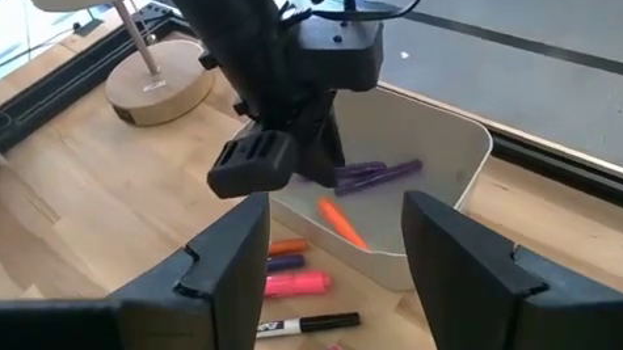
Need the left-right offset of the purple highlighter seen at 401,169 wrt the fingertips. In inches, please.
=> 3.4 inches right
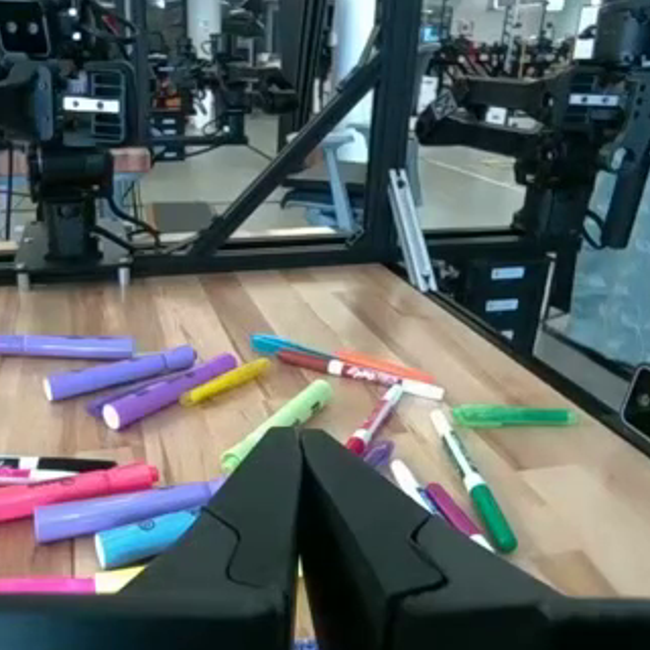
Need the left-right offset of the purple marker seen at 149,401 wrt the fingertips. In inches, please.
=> 3.1 inches left
